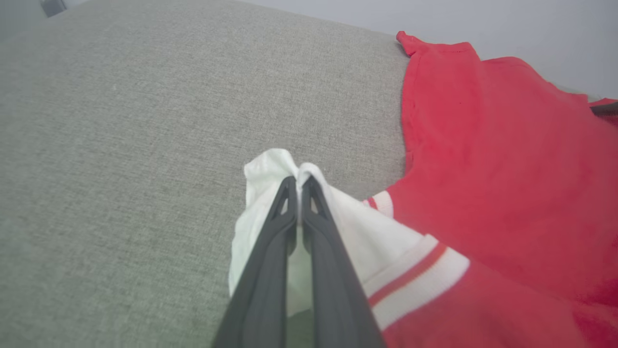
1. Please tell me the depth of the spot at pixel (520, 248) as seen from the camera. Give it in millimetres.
142 mm from the camera.
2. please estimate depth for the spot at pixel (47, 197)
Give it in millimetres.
It's about 123 mm away.
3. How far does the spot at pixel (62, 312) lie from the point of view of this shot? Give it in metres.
That's 0.098 m.
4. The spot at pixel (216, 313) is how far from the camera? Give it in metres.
0.106 m, roughly.
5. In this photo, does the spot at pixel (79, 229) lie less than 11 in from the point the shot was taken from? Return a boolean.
true
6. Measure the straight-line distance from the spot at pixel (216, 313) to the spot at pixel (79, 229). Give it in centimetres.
Looks like 8.5 cm.
